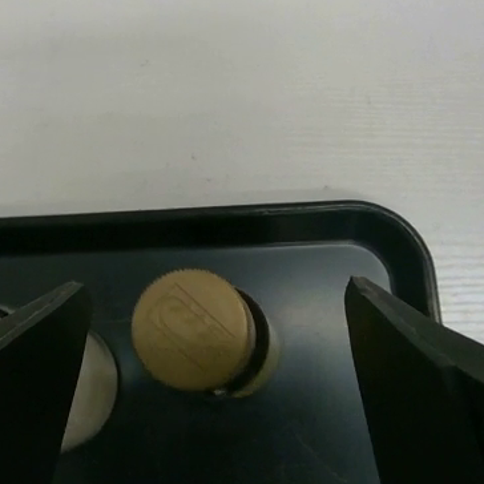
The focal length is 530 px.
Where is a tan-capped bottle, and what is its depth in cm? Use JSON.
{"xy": [192, 330], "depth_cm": 12.0}
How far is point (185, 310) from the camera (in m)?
0.121
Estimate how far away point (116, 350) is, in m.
0.270
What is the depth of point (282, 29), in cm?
31.5
